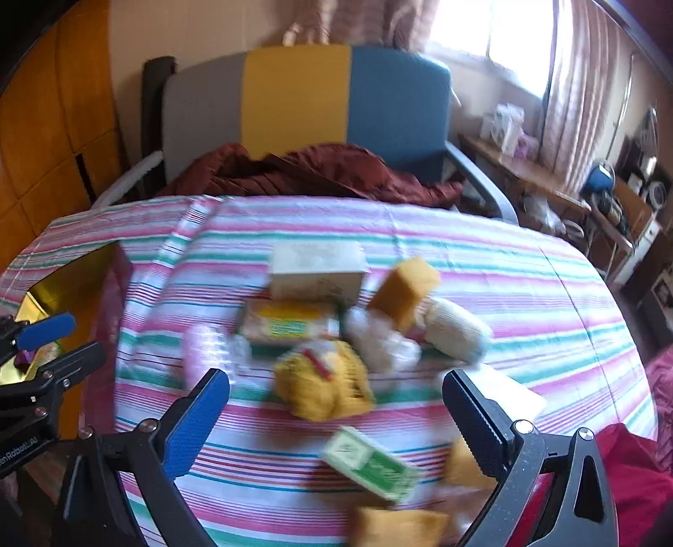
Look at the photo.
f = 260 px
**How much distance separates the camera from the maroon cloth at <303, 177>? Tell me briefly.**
It's 0.49 m away.

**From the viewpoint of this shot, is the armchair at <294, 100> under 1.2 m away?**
yes

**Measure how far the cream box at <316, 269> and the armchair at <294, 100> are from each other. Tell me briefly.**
~0.80 m

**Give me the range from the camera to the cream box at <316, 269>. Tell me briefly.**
Roughly 0.25 m.

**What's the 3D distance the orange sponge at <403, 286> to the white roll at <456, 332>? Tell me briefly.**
Roughly 0.07 m in a straight line.

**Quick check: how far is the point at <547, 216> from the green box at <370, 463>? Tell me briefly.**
Around 1.09 m, point to point.

